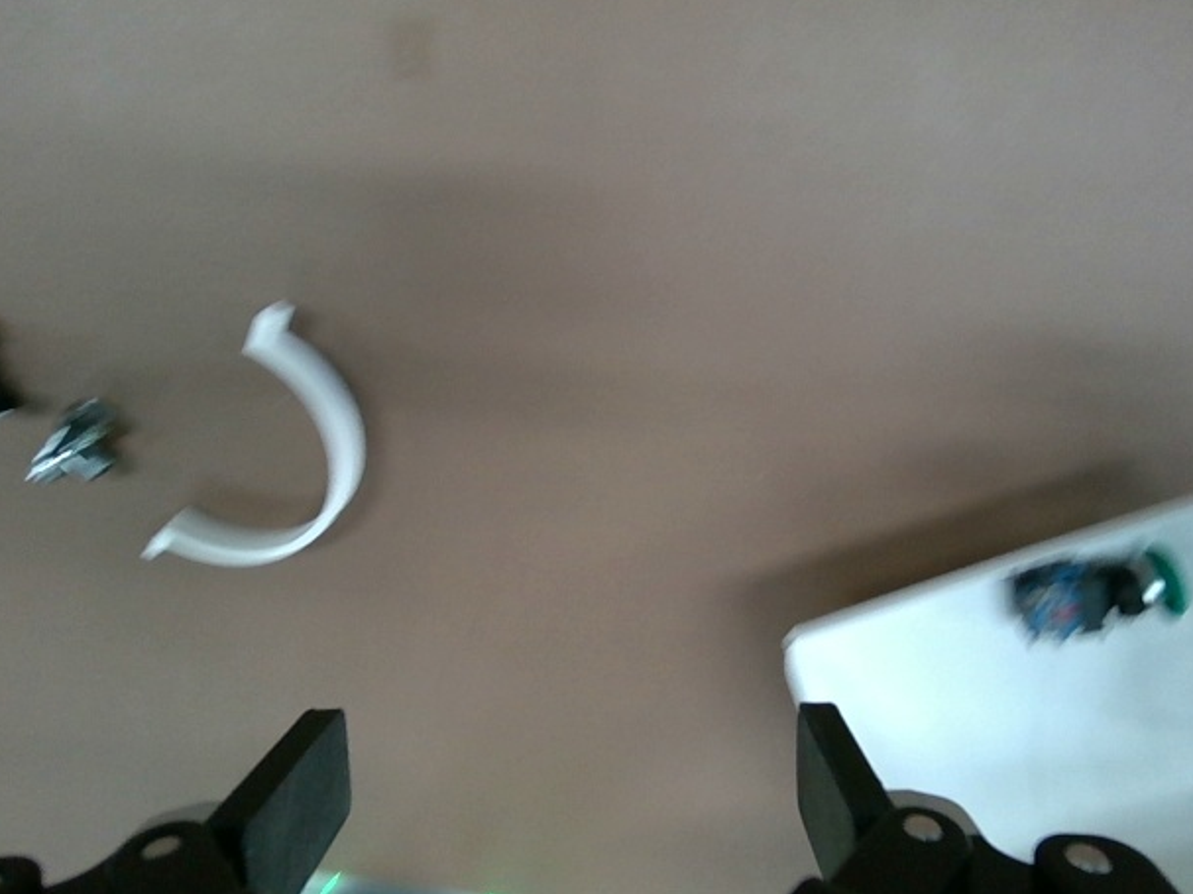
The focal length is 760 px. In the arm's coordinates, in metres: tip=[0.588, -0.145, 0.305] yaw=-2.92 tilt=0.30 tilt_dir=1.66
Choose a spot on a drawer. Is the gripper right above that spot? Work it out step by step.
Drawer: pixel (934, 704)
Going straight down, the gripper lands at: (627, 343)
Gap right in the image ≈ 0.207 m
Gap up in the image ≈ -0.250 m
Image right, in the arm's axes = (cos(yaw), sin(yaw)) = (cos(-2.92), sin(-2.92)) = (-0.976, -0.220)
Image up, in the arm's axes = (-sin(yaw), cos(yaw)) = (0.220, -0.976)
Move = gap right × image right + gap up × image up = 0.207 × (-0.976, -0.220) + (-0.250) × (0.220, -0.976) = (-0.257, 0.198) m
New position = tip + move = (0.588, -0.145) + (-0.257, 0.198) = (0.331, 0.053) m
Distance to move = √((-0.257)² + 0.198²) = 0.324 m
Lined up (within 0.02 m)? 0.324 ≥ 0.02, so no
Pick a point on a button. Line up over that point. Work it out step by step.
Button: pixel (1089, 592)
Going straight down, the gripper lands at: (627, 343)
Gap right in the image ≈ 0.280 m
Gap up in the image ≈ -0.146 m
Image right, in the arm's axes = (cos(yaw), sin(yaw)) = (cos(-2.92), sin(-2.92)) = (-0.976, -0.220)
Image up, in the arm's axes = (-sin(yaw), cos(yaw)) = (0.220, -0.976)
Move = gap right × image right + gap up × image up = 0.280 × (-0.976, -0.220) + (-0.146) × (0.220, -0.976) = (-0.305, 0.081) m
New position = tip + move = (0.588, -0.145) + (-0.305, 0.081) = (0.283, -0.064) m
Distance to move = √((-0.305)² + 0.081²) = 0.316 m
Already lined up (within 0.02 m)? 0.316 ≥ 0.02, so no
